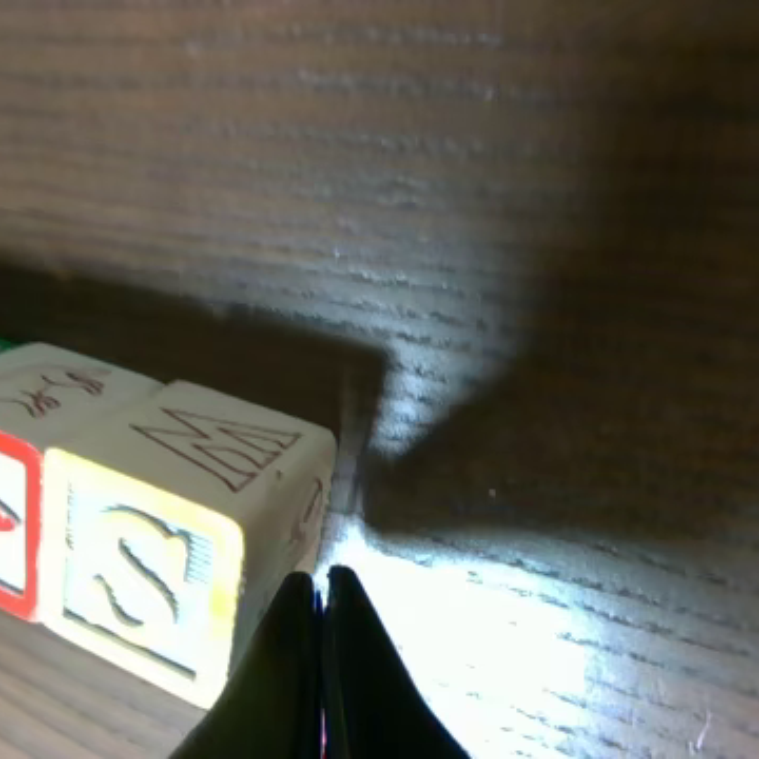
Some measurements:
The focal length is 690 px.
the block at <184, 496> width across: 0.035 m
